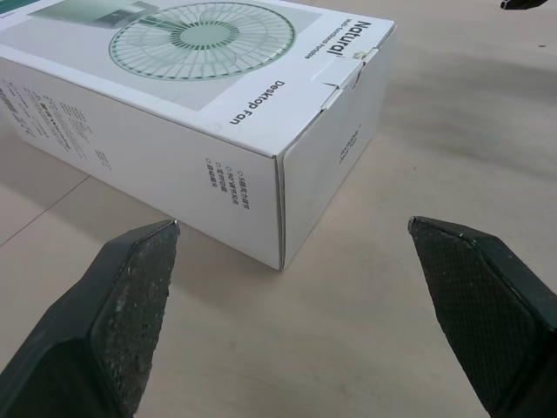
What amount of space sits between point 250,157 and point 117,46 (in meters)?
0.123

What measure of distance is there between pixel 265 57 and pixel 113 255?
0.148 metres

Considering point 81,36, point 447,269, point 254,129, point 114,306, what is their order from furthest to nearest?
point 81,36
point 254,129
point 447,269
point 114,306

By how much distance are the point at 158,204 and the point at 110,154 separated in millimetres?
41

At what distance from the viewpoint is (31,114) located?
0.232 metres

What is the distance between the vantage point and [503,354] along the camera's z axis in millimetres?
65

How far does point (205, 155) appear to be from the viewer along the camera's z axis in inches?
6.07

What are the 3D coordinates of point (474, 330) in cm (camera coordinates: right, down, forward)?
(4.2, 2.6, 7.3)

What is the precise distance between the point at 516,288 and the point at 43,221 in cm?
25.8

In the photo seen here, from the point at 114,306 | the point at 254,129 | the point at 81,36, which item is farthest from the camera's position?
the point at 81,36

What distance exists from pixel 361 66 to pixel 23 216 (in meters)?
0.236

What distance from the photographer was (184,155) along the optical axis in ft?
0.538

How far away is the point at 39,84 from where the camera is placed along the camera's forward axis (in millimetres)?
196

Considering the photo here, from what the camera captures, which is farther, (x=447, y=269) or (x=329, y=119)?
(x=329, y=119)

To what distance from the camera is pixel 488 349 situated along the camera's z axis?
6.9 centimetres

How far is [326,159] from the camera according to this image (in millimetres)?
185

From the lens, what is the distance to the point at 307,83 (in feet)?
0.536

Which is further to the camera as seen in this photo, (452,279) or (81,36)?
(81,36)

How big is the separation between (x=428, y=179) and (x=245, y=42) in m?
0.150

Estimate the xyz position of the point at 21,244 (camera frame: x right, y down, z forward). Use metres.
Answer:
(-0.162, 0.022, 0.214)

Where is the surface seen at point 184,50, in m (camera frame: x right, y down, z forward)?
(-0.053, -0.088, 0.191)

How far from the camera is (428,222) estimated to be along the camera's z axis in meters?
0.093

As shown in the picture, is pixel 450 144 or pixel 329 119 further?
pixel 450 144
